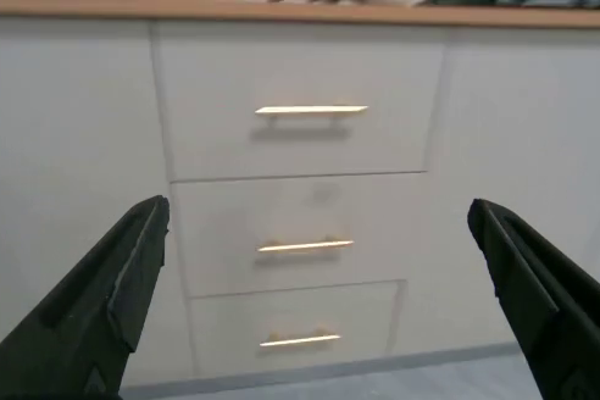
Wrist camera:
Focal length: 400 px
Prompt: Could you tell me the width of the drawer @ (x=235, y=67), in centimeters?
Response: approximately 21.4 cm

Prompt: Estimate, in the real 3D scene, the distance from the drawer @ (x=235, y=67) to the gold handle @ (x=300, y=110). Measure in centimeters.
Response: approximately 10.7 cm

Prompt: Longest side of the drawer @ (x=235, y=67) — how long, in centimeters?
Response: approximately 40.1 cm

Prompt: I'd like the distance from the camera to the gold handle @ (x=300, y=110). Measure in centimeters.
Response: approximately 57.2 cm

